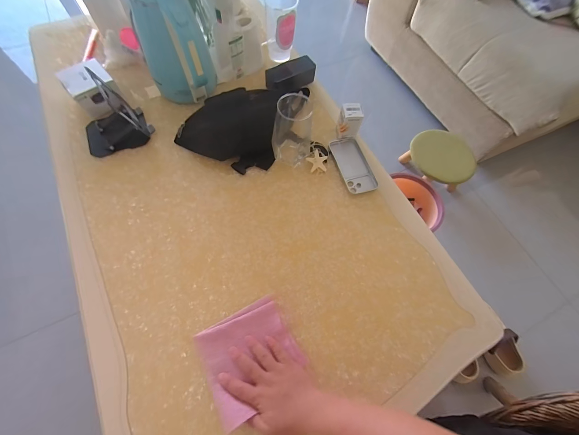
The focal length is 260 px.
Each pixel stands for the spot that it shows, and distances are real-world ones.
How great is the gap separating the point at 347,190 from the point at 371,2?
5.416ft

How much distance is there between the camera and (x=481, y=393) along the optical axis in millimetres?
801

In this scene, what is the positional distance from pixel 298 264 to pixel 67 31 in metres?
1.10

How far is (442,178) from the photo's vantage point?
1043 mm

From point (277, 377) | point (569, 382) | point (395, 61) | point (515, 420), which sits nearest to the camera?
point (277, 377)

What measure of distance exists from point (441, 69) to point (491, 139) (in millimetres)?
424

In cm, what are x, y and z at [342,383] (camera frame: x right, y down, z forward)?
(8.9, 27.7, 43.0)

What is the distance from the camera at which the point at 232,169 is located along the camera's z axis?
1.998ft

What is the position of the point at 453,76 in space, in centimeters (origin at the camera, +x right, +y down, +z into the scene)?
(75.3, -64.4, 118.0)

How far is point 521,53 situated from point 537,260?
785 mm

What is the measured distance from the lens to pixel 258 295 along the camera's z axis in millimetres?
488

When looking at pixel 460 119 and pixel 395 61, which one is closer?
pixel 460 119

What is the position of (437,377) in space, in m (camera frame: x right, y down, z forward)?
(0.308, 0.335, 0.537)

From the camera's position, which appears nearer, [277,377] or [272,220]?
[277,377]

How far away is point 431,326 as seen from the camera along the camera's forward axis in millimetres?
473

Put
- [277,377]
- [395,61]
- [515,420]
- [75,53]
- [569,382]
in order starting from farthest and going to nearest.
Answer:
[395,61] > [569,382] > [75,53] > [515,420] > [277,377]

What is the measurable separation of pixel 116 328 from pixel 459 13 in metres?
1.61

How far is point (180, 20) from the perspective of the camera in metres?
0.51

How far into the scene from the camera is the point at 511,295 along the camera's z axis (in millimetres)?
1089

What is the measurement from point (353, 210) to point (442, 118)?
1107mm

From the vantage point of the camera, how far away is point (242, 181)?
0.60 meters

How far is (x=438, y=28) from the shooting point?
3.899 ft

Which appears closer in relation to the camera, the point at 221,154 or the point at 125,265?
the point at 125,265
